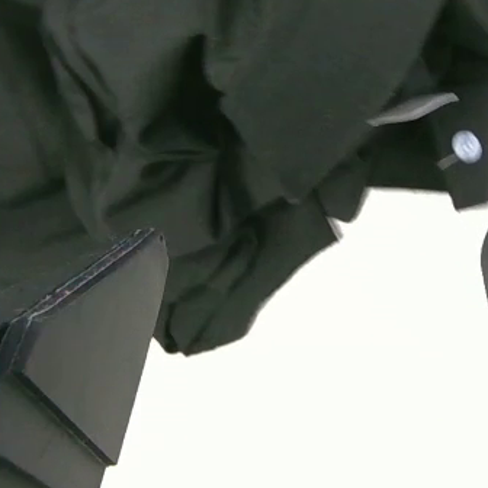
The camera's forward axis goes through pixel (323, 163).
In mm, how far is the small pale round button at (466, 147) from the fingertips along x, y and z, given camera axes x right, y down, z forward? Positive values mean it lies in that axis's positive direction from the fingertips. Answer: (61, -25, 82)
